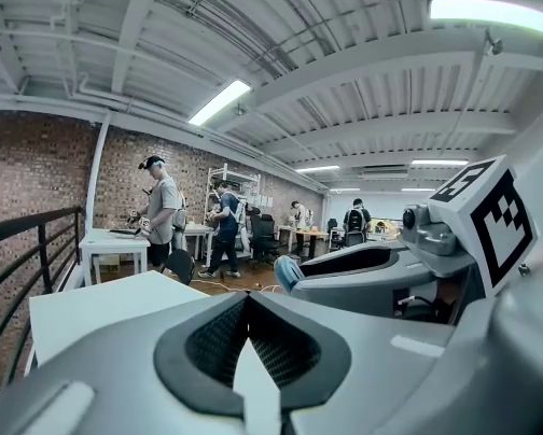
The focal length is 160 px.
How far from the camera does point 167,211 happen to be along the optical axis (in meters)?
1.364

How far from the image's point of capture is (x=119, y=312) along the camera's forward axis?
34.5cm

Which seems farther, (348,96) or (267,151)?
(267,151)

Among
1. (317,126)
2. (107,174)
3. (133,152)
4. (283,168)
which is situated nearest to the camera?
(107,174)

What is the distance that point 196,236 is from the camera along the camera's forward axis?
10.008 ft

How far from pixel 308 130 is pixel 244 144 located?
142.7cm

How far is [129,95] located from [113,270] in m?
2.901

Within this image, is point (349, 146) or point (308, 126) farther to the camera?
point (349, 146)

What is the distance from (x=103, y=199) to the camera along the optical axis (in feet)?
5.706

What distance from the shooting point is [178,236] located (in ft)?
5.535

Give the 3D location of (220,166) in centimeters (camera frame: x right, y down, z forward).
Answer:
(-113.8, -116.6, 344.9)

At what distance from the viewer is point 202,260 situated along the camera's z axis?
10.149ft

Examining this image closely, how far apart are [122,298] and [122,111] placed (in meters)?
3.091

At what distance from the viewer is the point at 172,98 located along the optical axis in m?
2.044

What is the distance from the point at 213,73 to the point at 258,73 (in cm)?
59.9

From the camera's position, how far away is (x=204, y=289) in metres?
1.986

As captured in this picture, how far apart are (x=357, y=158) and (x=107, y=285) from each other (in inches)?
203.97

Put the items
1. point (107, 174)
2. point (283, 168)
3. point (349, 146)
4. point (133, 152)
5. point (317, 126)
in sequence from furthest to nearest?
1. point (283, 168)
2. point (349, 146)
3. point (317, 126)
4. point (133, 152)
5. point (107, 174)

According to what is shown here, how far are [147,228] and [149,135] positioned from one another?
6.741ft

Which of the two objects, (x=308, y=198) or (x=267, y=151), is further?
(x=308, y=198)

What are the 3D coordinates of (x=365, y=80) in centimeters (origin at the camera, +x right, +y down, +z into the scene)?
(130.2, -177.6, 163.9)

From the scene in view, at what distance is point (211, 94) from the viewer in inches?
81.76

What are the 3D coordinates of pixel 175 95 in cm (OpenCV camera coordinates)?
(-150.4, -201.1, 197.2)
